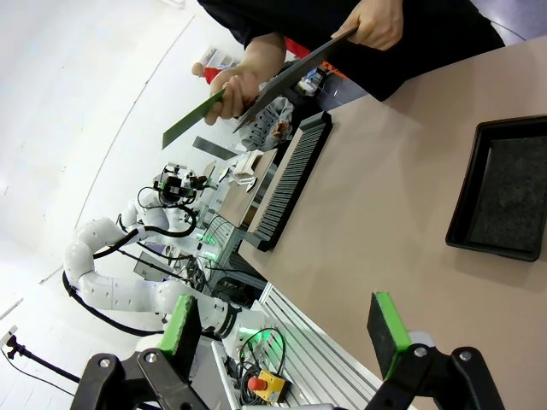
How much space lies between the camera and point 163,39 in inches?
183.41

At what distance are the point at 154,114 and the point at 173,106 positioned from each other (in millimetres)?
359

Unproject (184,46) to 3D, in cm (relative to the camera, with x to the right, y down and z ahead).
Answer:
(-162.8, -297.2, 480.5)

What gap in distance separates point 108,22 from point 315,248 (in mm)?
5884

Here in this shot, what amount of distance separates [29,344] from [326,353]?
3400mm

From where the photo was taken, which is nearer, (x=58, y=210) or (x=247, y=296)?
(x=247, y=296)

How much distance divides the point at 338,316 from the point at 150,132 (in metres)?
5.090

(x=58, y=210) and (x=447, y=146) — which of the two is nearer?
(x=447, y=146)

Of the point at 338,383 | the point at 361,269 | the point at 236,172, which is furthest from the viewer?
the point at 236,172

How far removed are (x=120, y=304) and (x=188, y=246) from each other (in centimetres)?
124.5

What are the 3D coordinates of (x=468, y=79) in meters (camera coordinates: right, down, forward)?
(0.360, -0.246, 0.451)

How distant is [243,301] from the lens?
2626 millimetres

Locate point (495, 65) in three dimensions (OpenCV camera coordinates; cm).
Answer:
(38.8, -25.7, 39.5)

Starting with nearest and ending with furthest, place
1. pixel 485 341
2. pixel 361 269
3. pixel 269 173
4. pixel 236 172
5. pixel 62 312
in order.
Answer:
pixel 485 341 → pixel 361 269 → pixel 269 173 → pixel 236 172 → pixel 62 312

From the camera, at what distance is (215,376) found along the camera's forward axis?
1055 millimetres

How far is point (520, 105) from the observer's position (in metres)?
0.326

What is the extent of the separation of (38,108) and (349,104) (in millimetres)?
5505

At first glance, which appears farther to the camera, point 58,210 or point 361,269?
point 58,210

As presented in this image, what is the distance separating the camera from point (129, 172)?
4.782 m

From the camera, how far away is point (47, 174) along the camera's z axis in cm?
421.7

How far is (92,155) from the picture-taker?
4.507 meters

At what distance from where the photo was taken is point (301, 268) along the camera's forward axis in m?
0.713

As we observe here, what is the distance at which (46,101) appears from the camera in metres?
4.030
